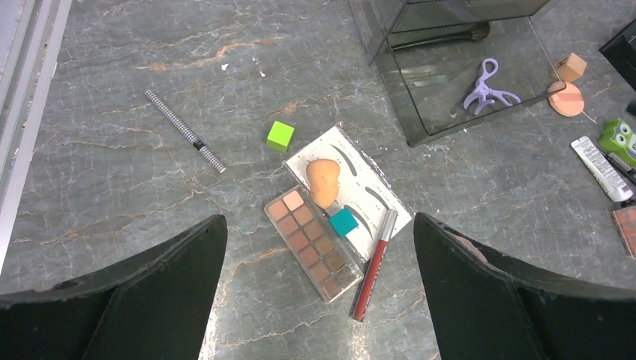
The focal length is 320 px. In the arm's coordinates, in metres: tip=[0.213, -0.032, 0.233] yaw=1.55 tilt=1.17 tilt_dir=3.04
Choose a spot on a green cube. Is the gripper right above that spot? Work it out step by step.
Green cube: at (279, 138)
Where the gripper would land: (283, 252)
Error right in the picture ~ -0.010 m
Error up in the picture ~ 0.126 m
Picture right, in the arm's axes = (cos(yaw), sin(yaw)) = (cos(1.55), sin(1.55)) = (0.021, 1.000)
Picture up, in the arm's axes = (-sin(yaw), cos(yaw)) = (-1.000, 0.021)
Move = error right * picture right + error up * picture up = -0.010 * (0.021, 1.000) + 0.126 * (-1.000, 0.021) = (-0.126, -0.007) m
Target = tip + move = (0.213, -0.032) + (-0.126, -0.007) = (0.087, -0.039) m
Length of the move = sqrt((-0.126)**2 + (-0.007)**2) = 0.126 m
Lined up (within 0.02 m)? 0.126 >= 0.02, so no
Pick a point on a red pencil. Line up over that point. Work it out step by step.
Red pencil: at (389, 219)
Where the gripper would land: (283, 252)
Error right in the picture ~ 0.124 m
Error up in the picture ~ 0.039 m
Picture right, in the arm's axes = (cos(yaw), sin(yaw)) = (cos(1.55), sin(1.55)) = (0.021, 1.000)
Picture up, in the arm's axes = (-sin(yaw), cos(yaw)) = (-1.000, 0.021)
Move = error right * picture right + error up * picture up = 0.124 * (0.021, 1.000) + 0.039 * (-1.000, 0.021) = (-0.036, 0.125) m
Target = tip + move = (0.213, -0.032) + (-0.036, 0.125) = (0.177, 0.093) m
Length of the move = sqrt((-0.036)**2 + 0.125**2) = 0.130 m
Lined up before the move (within 0.02 m)? 0.130 >= 0.02, so no
